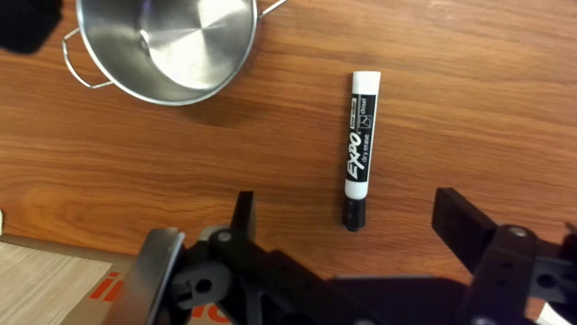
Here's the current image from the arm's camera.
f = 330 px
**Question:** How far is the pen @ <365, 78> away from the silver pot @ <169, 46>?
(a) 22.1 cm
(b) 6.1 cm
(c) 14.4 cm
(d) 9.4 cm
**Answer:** c

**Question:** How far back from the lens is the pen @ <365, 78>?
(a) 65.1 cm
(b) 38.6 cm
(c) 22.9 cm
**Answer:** c

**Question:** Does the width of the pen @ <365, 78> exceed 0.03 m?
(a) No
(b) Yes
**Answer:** a

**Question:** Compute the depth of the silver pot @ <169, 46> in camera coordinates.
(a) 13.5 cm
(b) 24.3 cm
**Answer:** b

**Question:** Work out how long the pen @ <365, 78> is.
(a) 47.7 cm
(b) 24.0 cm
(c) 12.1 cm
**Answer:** c

